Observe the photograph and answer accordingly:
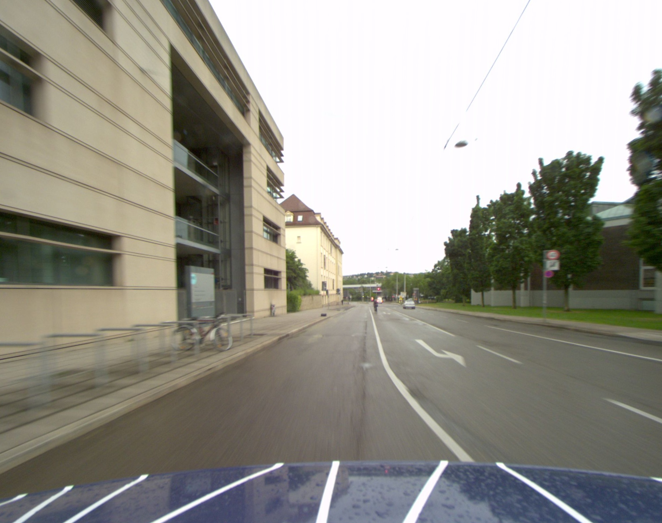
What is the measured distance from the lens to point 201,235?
26.3 metres

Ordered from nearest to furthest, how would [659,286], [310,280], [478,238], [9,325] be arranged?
[9,325] → [659,286] → [478,238] → [310,280]

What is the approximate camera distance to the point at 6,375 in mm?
6601

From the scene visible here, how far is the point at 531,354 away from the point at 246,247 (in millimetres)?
19272

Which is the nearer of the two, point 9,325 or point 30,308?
point 9,325

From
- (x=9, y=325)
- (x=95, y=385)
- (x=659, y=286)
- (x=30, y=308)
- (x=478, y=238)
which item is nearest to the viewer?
(x=95, y=385)

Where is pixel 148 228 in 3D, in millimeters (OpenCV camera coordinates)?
(-6851, -1188, 12433)

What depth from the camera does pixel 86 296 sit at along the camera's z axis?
9506 millimetres

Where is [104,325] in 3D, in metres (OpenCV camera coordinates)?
(-7.11, 2.02, 10.03)

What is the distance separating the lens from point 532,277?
42045mm

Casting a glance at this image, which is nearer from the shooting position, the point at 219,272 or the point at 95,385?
the point at 95,385

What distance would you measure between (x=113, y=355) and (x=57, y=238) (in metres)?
3.65

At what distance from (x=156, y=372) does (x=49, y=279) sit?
5162 mm

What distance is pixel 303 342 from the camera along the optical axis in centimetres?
1215

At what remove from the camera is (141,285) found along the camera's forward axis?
1181cm

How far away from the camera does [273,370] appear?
292 inches

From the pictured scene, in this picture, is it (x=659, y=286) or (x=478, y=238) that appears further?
(x=478, y=238)

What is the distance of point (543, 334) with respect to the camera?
14.3 m

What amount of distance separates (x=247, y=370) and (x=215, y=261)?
1959 centimetres

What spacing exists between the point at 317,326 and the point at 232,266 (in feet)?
33.7

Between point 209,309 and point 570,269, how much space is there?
94.1 ft

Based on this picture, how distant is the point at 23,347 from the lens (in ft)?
25.1

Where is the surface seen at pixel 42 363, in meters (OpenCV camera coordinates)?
(-7.07, 2.52, 7.73)
